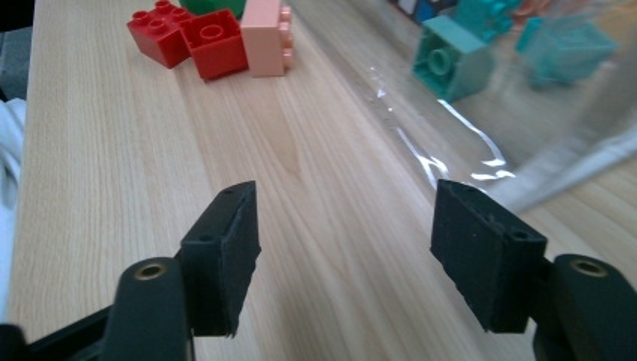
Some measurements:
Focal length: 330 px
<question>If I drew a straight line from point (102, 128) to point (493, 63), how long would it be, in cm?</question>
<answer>20.7 centimetres</answer>
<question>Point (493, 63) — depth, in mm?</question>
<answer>166 millimetres</answer>
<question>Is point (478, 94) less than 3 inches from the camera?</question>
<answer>no</answer>
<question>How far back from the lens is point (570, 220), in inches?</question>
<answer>5.3 inches</answer>
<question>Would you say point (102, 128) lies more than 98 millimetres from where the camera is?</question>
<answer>yes</answer>
